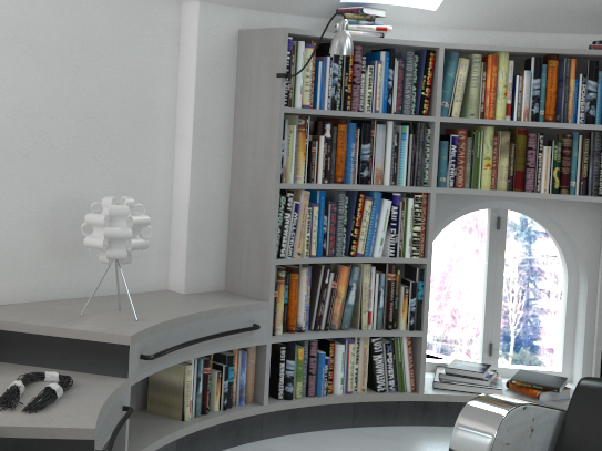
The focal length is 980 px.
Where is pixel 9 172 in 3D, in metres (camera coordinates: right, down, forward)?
(-1.31, -0.24, 4.31)

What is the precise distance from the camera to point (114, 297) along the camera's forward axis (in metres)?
4.74

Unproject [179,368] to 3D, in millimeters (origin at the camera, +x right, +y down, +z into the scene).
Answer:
(-569, 664, 4606)

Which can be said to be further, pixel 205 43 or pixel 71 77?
pixel 205 43

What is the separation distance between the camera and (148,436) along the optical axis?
436 cm

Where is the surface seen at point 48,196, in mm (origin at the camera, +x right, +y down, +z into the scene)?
(-1169, -130, 4473)

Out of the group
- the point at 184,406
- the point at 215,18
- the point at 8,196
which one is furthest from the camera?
the point at 215,18

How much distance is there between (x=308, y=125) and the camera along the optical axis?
5.03 m

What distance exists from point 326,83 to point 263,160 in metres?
0.52

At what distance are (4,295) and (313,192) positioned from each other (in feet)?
5.45

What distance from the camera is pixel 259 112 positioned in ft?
16.2

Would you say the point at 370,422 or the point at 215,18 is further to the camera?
the point at 370,422

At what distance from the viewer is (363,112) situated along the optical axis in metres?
5.14

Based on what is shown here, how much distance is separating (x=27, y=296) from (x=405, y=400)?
6.99 feet

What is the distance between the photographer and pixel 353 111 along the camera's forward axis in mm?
5149

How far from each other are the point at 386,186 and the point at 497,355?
384 centimetres

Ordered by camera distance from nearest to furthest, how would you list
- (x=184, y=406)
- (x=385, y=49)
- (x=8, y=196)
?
(x=8, y=196) < (x=184, y=406) < (x=385, y=49)

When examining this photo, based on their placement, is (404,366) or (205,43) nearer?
(205,43)

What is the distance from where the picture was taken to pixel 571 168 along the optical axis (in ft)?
17.9

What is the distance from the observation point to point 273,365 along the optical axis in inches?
202

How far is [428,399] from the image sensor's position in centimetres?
545

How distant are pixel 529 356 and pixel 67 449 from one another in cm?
2088

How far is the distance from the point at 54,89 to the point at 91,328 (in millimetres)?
1163
